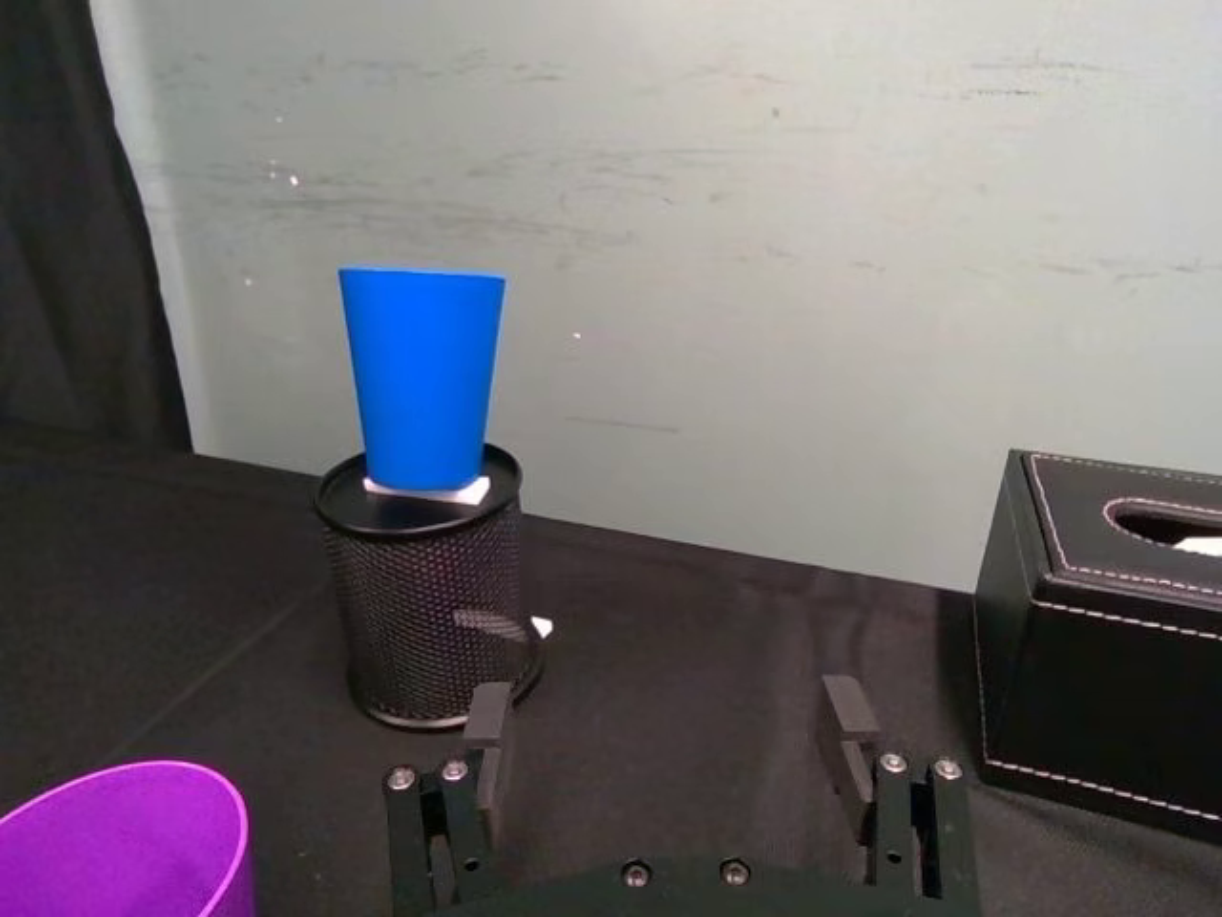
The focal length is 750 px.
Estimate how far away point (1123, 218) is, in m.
0.575
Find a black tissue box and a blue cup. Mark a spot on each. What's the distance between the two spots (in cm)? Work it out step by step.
Black tissue box: pixel (1096, 616), depth ≈ 25.0 cm
Blue cup: pixel (422, 329), depth ≈ 26.5 cm
Difference in the image plane ≈ 24.9 cm
Depth difference = 26.5 - 25.0 = 1.5 cm
Total distance = sqrt(difference in the image plane^2 + depth difference^2) = sqrt(24.9^2 + 1.5^2) = 24.9 cm
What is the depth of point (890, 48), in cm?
58.1
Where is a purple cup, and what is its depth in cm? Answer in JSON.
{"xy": [142, 839], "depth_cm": 19.5}
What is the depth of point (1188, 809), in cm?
26.2
